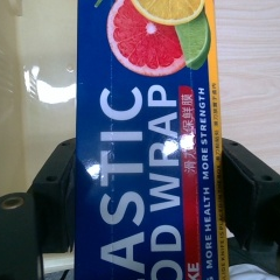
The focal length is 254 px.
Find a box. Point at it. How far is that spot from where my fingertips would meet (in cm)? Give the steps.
Where the fingertips would meet: at (144, 156), depth: about 11.4 cm
Box: at (144, 163), depth: about 8.7 cm
Forward = object depth - fingertip depth = 8.7 - 11.4 = -2.7 cm
Right of the fingertips: about -0.2 cm
Down from the fingertips: about 0.1 cm
Distance = sqrt(forward^2 + right^2 + down^2) = sqrt((-2.7)^2 + (-0.2)^2 + 0.1^2) = 2.7 cm
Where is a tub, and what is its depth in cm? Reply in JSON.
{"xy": [39, 82], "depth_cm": 34.9}
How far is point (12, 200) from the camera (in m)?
0.067
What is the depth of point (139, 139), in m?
0.087
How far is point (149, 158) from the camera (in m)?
0.087
